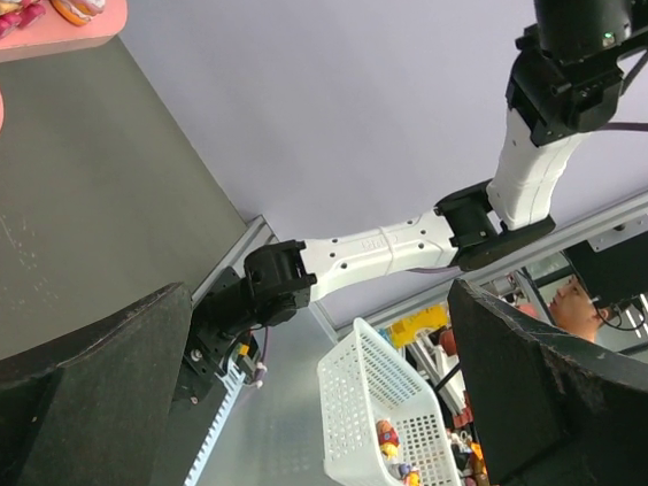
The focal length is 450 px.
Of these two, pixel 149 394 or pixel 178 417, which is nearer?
pixel 149 394

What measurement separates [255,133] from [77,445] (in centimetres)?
74.8

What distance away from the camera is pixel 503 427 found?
10.4 centimetres

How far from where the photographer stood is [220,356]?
55.5cm

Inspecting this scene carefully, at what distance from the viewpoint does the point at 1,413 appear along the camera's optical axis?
6.2 centimetres

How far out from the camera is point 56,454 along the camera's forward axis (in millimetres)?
75

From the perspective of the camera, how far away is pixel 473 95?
71.9cm

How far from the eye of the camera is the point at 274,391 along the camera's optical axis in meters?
0.644

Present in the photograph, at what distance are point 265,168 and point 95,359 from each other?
0.745 metres

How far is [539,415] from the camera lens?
0.087 metres

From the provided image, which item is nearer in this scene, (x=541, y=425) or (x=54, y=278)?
(x=541, y=425)

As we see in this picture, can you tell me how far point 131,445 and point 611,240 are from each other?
1010 mm

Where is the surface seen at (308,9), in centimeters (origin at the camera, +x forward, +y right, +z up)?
(69.9, -2.5, 36.9)

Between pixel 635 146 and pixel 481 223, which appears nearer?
pixel 481 223

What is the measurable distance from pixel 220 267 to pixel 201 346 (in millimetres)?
163

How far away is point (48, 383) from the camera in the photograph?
73mm

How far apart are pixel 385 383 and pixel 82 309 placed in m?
0.608

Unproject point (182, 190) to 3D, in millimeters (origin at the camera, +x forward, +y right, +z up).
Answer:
(674, -215, 80)

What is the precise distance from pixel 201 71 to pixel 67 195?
0.383 meters

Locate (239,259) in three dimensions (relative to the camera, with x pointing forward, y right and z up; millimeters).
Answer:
(726, -137, -26)

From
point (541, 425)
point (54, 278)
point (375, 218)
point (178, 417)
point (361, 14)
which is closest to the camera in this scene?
point (541, 425)

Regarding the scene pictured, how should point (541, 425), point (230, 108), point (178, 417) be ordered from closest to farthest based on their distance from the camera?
point (541, 425)
point (178, 417)
point (230, 108)

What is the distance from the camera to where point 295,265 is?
52.8cm
